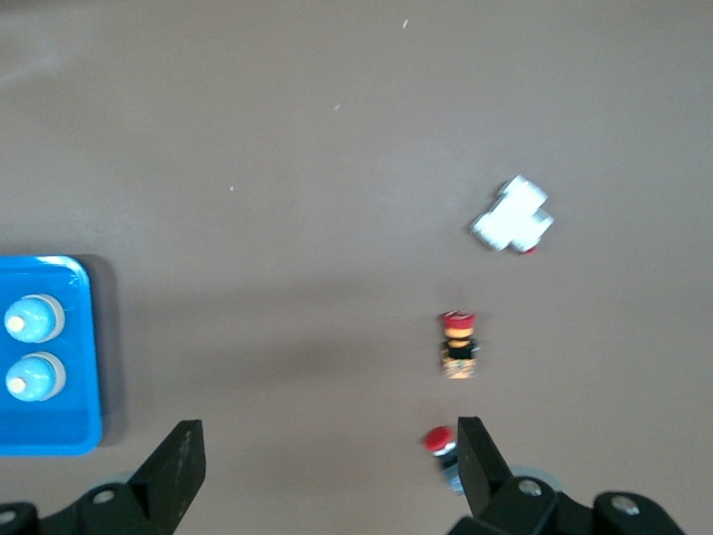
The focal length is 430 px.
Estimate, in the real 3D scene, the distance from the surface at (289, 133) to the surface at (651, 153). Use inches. 17.4 inches.
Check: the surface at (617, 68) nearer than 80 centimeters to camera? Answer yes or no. Yes.
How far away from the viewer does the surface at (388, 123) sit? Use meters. 0.530 meters.
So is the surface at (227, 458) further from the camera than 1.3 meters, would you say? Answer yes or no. No.
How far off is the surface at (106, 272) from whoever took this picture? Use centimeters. 57.0 centimeters.
